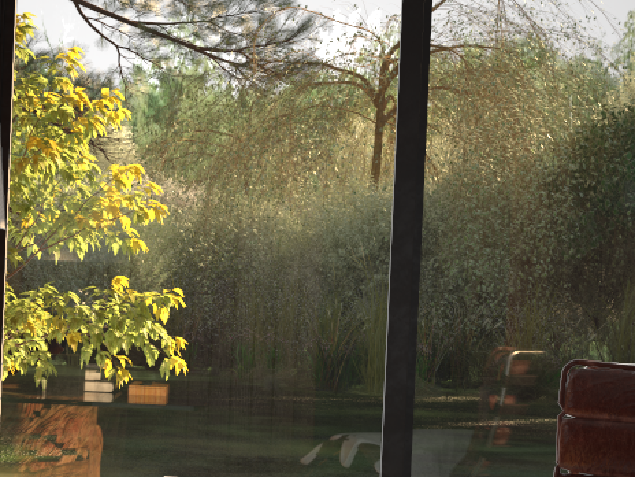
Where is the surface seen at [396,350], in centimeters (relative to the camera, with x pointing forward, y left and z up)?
(308, -20, -28)

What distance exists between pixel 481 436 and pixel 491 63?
3.11 feet

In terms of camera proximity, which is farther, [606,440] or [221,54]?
[221,54]

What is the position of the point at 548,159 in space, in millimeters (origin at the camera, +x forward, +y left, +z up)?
(3178, -580, 196)

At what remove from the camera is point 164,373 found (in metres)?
3.06

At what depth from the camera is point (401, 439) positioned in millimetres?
3072

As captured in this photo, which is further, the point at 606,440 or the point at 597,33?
the point at 597,33

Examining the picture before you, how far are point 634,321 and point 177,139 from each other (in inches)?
49.1

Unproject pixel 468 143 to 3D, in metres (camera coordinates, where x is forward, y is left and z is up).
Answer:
(3.17, -0.38, 0.24)

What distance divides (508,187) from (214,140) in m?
0.76

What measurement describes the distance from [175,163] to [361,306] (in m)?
0.59

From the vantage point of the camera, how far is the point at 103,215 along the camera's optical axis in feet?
10.1

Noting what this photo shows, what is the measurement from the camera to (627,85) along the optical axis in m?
3.20

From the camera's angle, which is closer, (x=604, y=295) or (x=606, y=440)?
(x=606, y=440)

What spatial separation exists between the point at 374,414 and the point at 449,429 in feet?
0.67

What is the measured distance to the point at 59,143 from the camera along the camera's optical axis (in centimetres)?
307

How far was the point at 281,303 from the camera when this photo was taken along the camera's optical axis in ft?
10.1

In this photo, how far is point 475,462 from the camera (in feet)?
10.3

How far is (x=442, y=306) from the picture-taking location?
3145 mm

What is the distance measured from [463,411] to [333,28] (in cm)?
103

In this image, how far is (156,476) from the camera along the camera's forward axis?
3.04m
